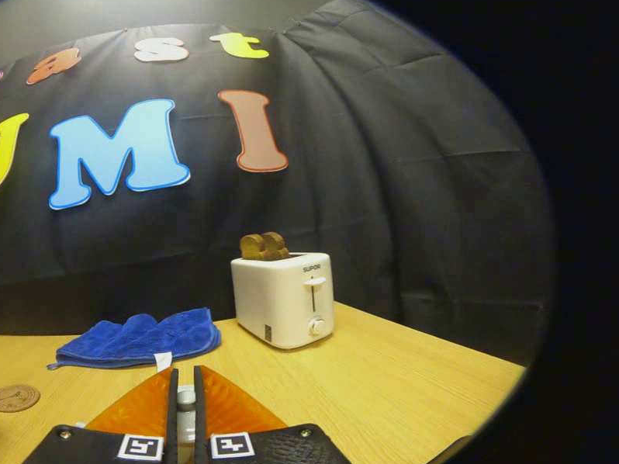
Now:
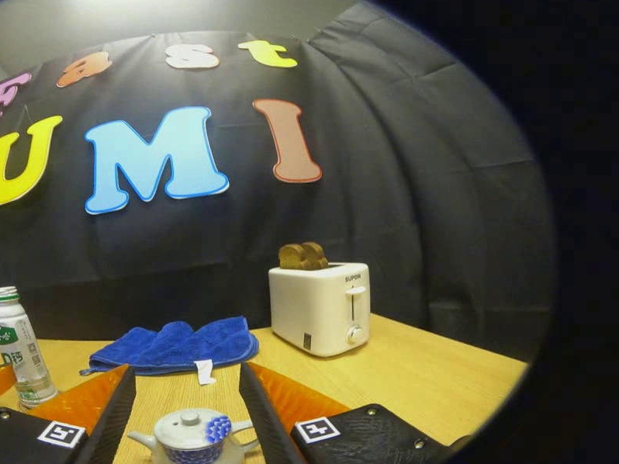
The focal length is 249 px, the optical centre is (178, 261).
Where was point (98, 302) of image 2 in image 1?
[64, 297]
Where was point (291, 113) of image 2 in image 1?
[258, 103]
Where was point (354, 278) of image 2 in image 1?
[313, 269]
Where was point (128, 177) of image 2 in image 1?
[90, 171]
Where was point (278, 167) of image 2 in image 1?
[242, 158]
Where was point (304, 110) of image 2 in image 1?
[272, 100]
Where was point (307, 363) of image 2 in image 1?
[269, 356]
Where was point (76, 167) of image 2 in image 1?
[41, 163]
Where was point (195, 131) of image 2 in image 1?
[157, 123]
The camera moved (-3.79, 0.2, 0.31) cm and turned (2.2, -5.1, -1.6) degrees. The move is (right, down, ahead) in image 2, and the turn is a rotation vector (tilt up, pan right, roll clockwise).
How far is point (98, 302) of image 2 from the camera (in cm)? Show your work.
Same point in image 1: (64, 297)
Lens distortion: too large to triangulate
Depth by eye ≈ 62.0 cm
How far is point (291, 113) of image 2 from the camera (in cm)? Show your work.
Same point in image 1: (258, 103)
Lens distortion: too large to triangulate
Depth by eye ≈ 62.8 cm
